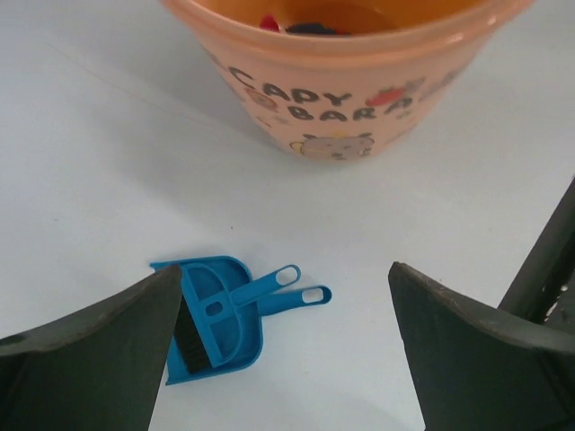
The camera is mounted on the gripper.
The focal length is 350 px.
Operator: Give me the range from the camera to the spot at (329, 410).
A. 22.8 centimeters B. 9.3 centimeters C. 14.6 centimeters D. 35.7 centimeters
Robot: D
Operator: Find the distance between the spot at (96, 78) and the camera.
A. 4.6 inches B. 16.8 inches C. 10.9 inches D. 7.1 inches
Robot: B
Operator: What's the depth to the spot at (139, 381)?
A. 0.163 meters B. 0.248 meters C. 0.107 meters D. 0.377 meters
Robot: C
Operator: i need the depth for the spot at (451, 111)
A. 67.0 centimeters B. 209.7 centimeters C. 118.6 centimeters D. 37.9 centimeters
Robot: D
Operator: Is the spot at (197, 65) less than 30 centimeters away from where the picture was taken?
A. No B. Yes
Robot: A
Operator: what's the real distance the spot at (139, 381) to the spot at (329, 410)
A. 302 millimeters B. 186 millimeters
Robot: A
